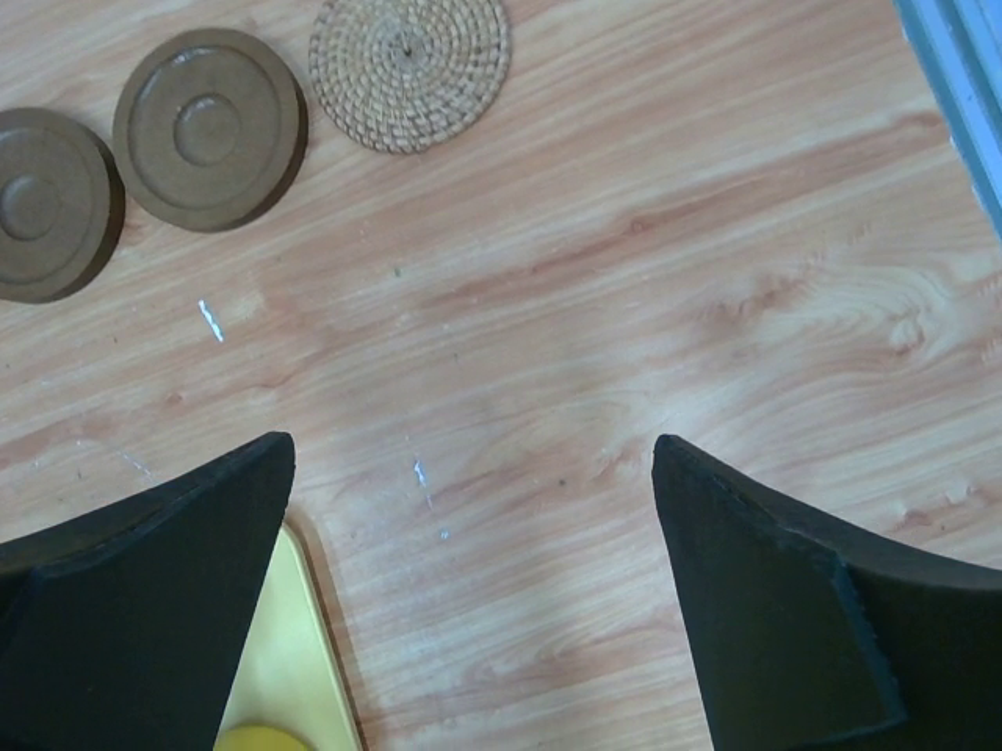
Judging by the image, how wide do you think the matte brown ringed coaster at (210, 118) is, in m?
around 0.108m

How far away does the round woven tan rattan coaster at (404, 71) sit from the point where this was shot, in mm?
around 318mm

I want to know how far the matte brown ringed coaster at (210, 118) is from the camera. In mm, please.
around 326mm

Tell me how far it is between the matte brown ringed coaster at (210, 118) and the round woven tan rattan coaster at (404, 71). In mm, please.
around 109mm

